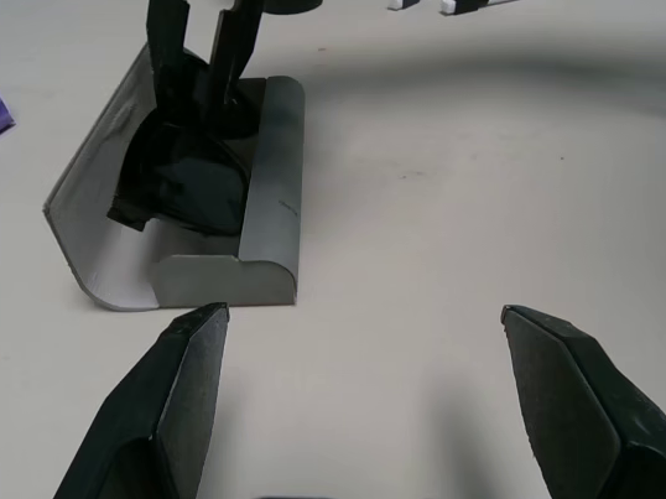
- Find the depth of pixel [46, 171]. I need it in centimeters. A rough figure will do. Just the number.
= 27
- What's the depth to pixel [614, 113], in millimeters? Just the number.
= 283
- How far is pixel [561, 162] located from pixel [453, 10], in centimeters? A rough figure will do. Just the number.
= 22
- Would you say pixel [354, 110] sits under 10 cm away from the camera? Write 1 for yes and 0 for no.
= 0
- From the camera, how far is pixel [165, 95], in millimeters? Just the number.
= 190
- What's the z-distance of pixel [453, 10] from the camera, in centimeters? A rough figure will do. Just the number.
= 41
